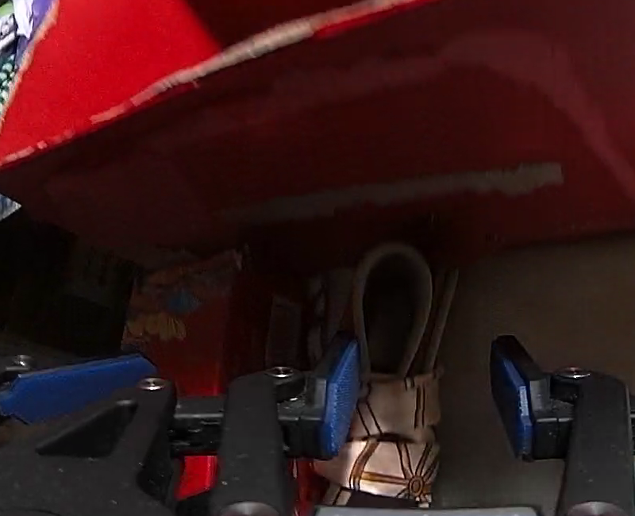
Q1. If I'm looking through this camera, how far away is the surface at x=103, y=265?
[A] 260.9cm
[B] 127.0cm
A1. B

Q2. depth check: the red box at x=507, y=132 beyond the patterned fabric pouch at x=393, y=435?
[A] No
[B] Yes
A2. A

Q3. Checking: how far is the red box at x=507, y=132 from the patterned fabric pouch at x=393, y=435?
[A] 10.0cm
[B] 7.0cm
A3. A

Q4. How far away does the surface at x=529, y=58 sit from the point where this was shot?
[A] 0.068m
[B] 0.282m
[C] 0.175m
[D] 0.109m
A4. D

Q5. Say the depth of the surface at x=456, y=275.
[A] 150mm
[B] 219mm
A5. B

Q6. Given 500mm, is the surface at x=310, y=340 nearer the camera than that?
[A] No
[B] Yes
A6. B

